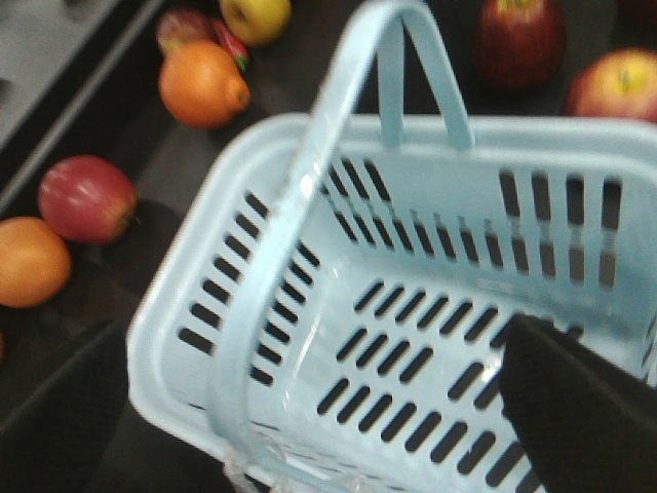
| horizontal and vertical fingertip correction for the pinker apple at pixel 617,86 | Right by 20 cm and up by 3 cm. |
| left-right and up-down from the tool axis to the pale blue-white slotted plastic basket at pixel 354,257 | Right by 4 cm and down by 11 cm. |
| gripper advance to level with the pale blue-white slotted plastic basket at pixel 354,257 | 28 cm. |
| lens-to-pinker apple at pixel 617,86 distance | 33 cm. |
